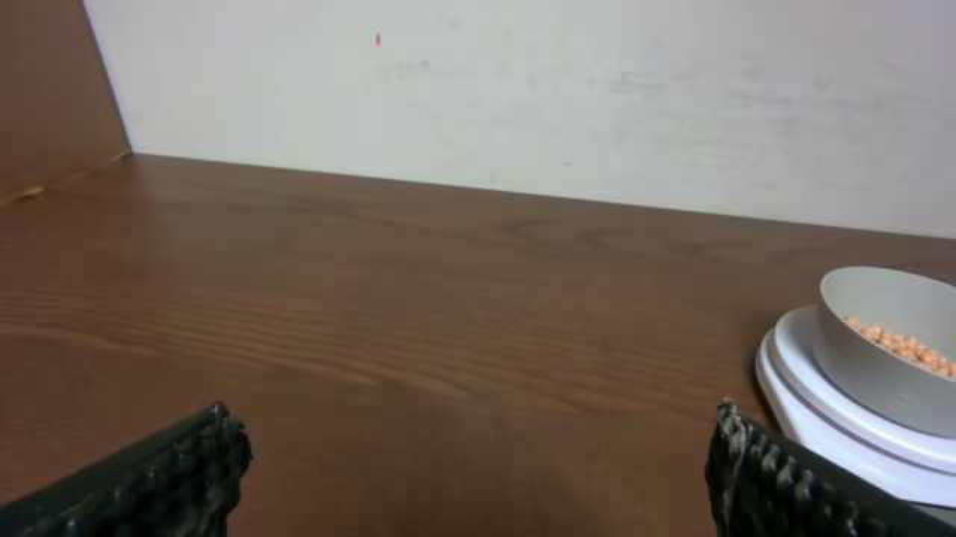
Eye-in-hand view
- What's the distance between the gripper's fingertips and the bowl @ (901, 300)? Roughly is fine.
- Around 368 mm
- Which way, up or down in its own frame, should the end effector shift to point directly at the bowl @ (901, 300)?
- Down
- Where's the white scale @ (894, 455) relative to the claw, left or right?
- Right
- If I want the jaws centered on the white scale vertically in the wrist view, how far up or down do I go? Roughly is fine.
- Down: 138 mm
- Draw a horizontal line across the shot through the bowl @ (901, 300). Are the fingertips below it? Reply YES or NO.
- YES
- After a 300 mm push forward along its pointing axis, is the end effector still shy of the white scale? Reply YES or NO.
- NO
